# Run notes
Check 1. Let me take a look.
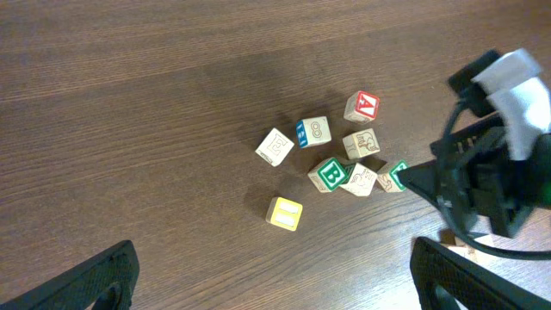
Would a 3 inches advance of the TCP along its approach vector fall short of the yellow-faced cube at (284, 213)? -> Yes
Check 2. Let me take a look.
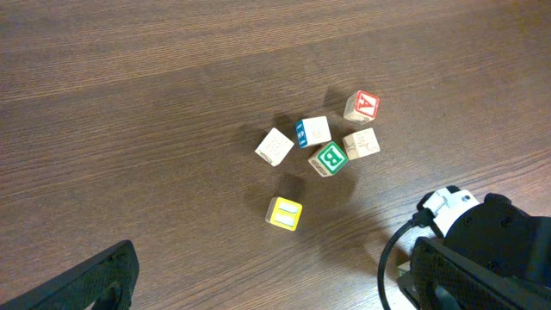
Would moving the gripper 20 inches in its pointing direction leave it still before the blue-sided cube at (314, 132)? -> No
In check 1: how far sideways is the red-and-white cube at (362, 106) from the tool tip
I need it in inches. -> Right: 4.3 inches
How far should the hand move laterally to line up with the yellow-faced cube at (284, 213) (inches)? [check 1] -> Right: 0.4 inches
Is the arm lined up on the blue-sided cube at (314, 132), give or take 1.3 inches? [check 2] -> No
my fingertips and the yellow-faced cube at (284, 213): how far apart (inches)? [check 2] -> Approximately 8.4 inches
